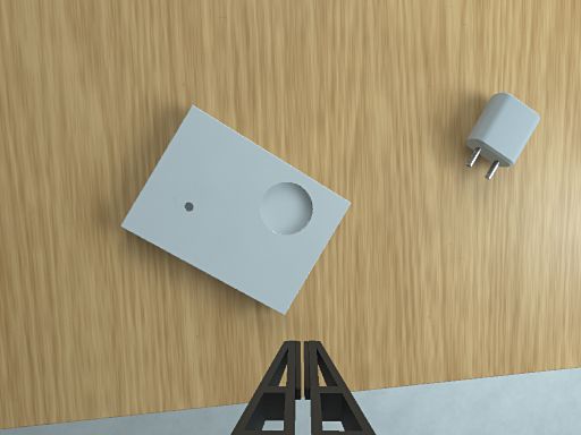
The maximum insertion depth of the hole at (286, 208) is 0.4 centimetres.
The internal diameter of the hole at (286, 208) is 3.9 centimetres.
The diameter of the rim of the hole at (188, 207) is 0.7 centimetres.
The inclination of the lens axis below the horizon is 81°.
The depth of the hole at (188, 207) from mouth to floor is 0.5 centimetres.
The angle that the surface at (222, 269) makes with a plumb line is 90°.
